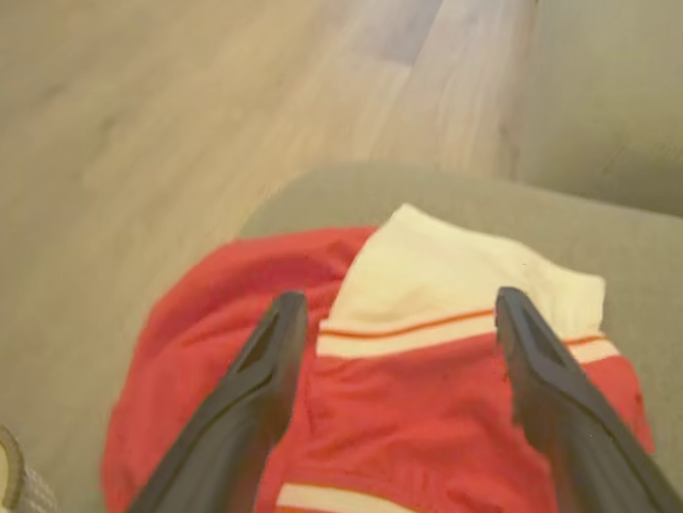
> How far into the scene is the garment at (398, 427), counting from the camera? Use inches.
7.3
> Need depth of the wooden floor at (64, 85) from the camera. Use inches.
41.9
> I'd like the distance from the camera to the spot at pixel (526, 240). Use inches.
11.3
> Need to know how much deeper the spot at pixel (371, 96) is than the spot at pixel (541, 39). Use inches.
8.6
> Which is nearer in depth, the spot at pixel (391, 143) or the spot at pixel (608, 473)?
spot at pixel (608, 473)
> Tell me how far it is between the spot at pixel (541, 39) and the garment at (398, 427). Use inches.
34.8
